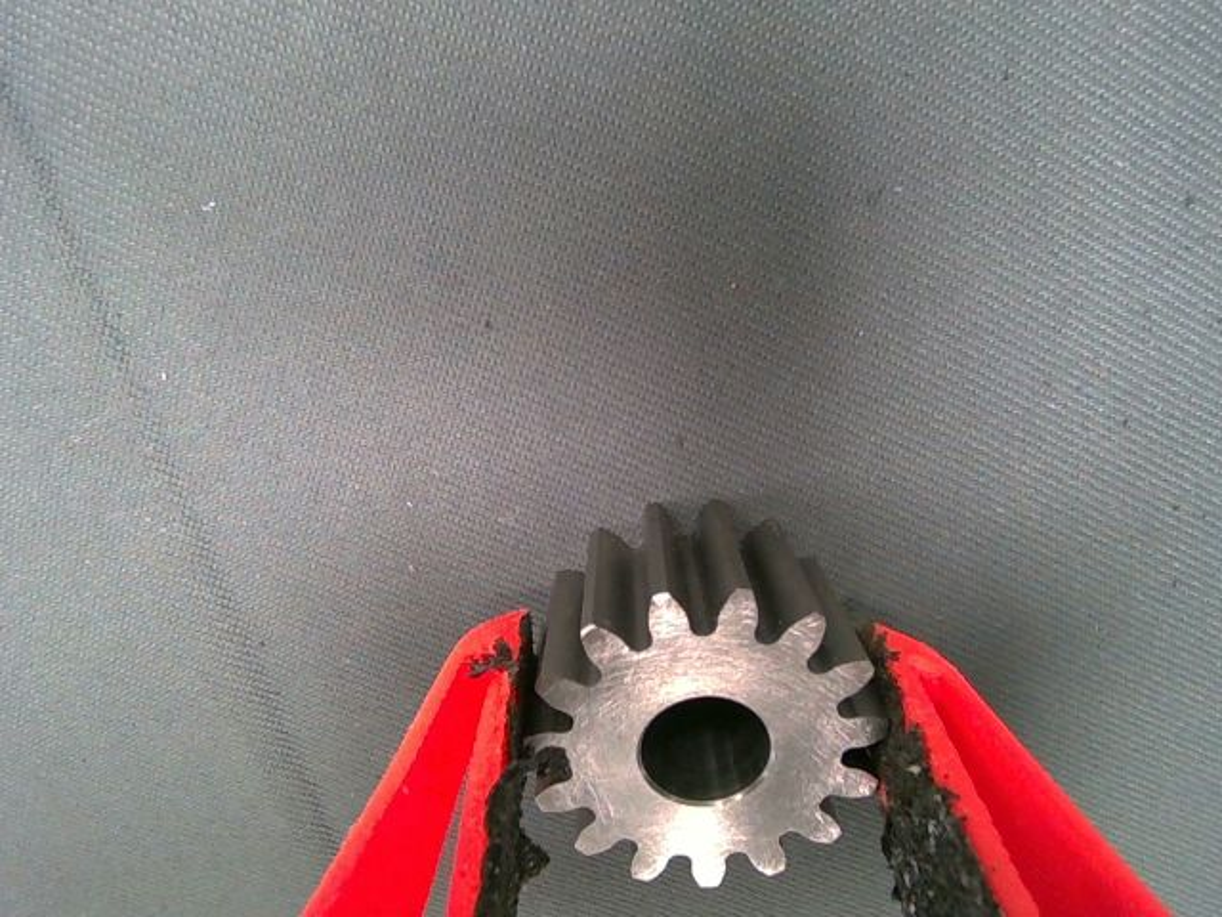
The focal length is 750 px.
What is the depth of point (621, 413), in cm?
9.8
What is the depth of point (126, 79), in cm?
8.4
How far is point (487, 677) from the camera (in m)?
0.081
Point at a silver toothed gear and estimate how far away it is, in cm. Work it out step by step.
Location: (707, 663)
Opposite edges: (540, 673), (881, 716)
Size in pixels = sqrt((881 - 540)^2 + (716 - 673)^2) = 344 px
Physical size ≈ 3.7 cm
Depth = focal length * physical size / size in pixels = 750 * 3.7 / 344 = 8.1 cm
